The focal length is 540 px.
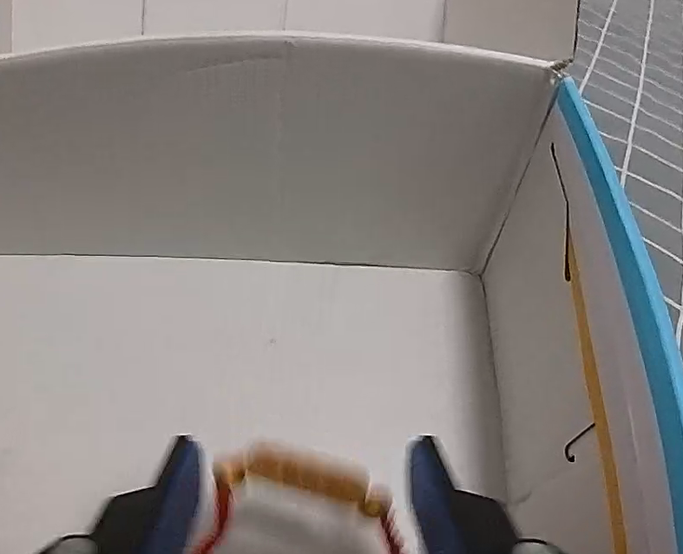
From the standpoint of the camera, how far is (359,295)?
0.802 ft

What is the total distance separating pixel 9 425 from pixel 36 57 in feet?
0.50

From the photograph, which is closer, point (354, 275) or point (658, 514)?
point (658, 514)

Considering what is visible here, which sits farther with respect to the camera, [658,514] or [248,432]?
[248,432]

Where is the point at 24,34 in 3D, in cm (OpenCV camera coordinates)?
(-24.8, -20.1, 34.2)

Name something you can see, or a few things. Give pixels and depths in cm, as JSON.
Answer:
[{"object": "gold plate", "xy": [305, 473], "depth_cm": 19.5}, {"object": "open white cardboard box", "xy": [167, 145], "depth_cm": 19.3}]

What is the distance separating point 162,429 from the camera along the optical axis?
0.20 metres

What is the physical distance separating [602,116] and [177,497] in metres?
0.40

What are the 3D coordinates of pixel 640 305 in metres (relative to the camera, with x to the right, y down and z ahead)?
(0.072, 0.006, 0.114)

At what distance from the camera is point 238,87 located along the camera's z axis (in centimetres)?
17.3

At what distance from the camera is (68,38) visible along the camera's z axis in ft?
1.14

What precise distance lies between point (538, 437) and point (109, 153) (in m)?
0.19

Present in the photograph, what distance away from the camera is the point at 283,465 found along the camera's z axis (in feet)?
0.64

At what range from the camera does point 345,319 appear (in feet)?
0.78

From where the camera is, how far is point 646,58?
45.6cm

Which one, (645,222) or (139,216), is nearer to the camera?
(139,216)

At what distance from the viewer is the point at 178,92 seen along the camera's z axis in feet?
0.57
